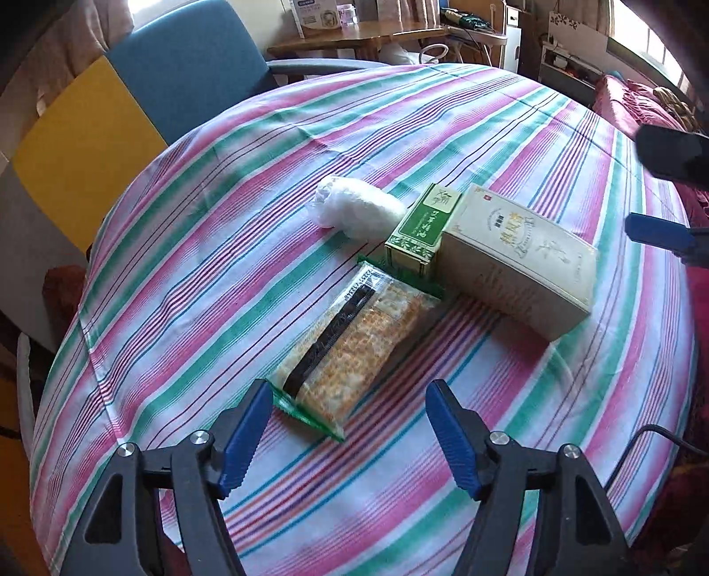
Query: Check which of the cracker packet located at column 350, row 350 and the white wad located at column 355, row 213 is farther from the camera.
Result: the white wad
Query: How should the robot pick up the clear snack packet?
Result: Grip it gently by its sides so that the contents don't get crushed.
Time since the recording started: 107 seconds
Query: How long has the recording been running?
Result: It has been running for 107 seconds.
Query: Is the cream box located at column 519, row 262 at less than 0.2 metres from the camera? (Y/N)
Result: Y
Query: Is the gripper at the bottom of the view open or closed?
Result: It's open.
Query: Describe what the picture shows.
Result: A gripper's fingers reach over a table with a striped cloth, where a clear snack packet, a small green box, a cream box and a white wad are grouped together.
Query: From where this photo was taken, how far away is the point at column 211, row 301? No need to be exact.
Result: 0.20 metres
